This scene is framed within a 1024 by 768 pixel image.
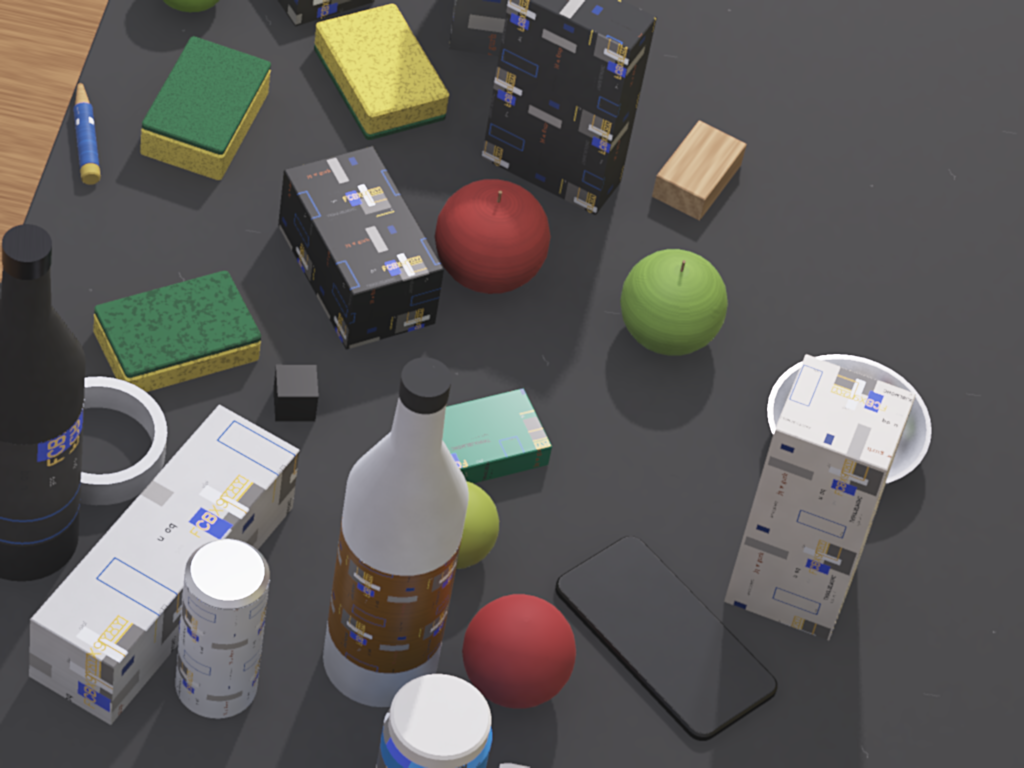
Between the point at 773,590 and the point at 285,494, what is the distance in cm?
33.4

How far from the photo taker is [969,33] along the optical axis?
2.728 m

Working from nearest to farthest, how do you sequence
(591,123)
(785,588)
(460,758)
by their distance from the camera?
1. (460,758)
2. (785,588)
3. (591,123)

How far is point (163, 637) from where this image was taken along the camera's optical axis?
2247mm

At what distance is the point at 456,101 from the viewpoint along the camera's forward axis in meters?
2.616

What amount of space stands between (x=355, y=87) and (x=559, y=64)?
0.597 ft

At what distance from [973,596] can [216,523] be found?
1.730ft

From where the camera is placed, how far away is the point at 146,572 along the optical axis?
7.331 ft

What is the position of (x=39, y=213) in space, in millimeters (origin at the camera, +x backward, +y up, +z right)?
(-2498, 123, -340)

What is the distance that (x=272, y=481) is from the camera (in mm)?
2293

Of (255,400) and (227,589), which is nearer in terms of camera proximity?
(227,589)

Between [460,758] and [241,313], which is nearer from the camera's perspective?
[460,758]

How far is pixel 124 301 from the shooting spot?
7.946ft

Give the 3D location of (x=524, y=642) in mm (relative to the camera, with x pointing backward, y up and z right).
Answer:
(-2231, -166, 8)

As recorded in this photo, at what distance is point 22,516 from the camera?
88.27 inches

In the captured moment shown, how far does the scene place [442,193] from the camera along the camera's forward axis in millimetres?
2557

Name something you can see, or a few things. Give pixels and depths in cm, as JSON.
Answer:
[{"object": "box", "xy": [568, 94], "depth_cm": 248.7}]

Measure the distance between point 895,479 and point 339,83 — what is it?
0.527 m
